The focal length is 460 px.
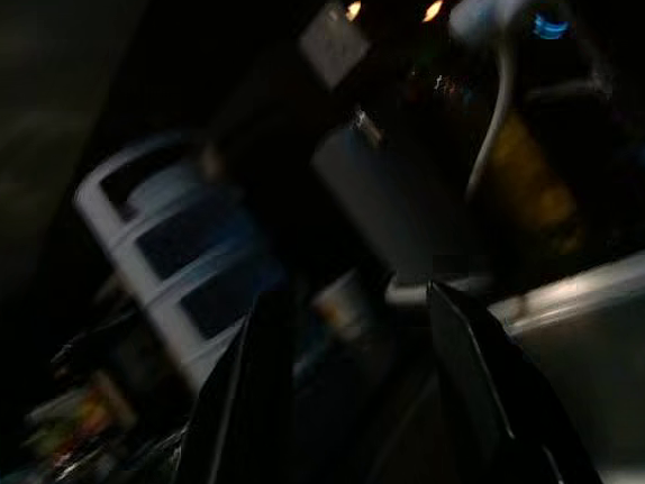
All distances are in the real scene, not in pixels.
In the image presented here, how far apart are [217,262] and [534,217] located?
15.89 inches

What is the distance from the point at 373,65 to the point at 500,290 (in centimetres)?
29.5

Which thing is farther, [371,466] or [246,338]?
[371,466]

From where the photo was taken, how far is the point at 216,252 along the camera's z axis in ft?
2.098

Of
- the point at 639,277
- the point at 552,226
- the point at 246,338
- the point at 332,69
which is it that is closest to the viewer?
the point at 246,338

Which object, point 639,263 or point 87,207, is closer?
point 639,263

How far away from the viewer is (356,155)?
1.559 ft

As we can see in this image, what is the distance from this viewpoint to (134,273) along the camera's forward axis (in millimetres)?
644

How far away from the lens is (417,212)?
48.2 cm

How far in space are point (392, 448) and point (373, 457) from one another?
2.1 cm

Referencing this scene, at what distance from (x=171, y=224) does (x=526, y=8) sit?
52.8 cm

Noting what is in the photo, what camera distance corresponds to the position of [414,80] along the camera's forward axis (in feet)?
1.621

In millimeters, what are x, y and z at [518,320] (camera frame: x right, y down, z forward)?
(185, 74, 430)

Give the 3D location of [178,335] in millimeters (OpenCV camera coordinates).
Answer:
(-196, 126, 620)

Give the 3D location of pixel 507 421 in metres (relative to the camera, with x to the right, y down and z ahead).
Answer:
(0.027, 0.026, 0.067)

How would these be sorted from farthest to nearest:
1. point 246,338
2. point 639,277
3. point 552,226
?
point 552,226
point 639,277
point 246,338

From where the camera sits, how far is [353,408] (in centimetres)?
42.4

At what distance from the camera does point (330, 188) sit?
50.1 centimetres

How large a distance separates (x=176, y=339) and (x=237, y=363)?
58.5 centimetres

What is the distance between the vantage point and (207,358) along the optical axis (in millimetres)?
610

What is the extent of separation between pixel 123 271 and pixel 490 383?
66.2 centimetres

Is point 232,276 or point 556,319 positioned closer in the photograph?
point 556,319

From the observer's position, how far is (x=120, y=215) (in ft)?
2.162
